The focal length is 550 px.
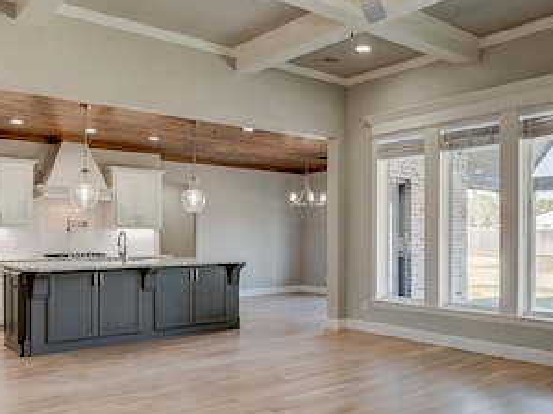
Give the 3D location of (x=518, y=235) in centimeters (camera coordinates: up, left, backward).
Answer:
(-29, -246, -530)

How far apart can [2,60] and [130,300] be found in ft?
9.76

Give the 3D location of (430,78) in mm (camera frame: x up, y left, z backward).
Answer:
(1484, -1798, -6257)

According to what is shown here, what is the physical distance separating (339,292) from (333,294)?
85 mm

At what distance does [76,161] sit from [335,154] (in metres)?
4.31

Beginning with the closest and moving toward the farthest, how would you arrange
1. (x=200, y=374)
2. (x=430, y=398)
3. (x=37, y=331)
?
(x=430, y=398) < (x=200, y=374) < (x=37, y=331)

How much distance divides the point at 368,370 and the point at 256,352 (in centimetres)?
147

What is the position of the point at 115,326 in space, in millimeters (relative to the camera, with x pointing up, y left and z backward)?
(-1396, 1824, -6621)

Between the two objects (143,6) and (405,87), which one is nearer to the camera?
(143,6)

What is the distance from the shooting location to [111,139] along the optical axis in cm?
929

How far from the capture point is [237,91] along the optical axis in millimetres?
6373

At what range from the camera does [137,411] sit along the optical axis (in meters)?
4.00

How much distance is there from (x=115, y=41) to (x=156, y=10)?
0.59 meters

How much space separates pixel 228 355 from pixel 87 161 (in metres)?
4.89

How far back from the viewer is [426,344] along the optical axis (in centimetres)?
604

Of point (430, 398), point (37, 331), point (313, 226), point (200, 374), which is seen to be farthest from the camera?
point (313, 226)

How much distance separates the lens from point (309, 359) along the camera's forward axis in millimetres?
5489

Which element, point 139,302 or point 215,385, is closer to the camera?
point 215,385

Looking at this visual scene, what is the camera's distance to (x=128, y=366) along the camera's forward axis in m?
5.41

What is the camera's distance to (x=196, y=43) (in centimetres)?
600

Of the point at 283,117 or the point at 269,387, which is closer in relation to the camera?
the point at 269,387

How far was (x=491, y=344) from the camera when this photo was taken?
546cm

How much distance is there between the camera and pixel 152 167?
10363 millimetres
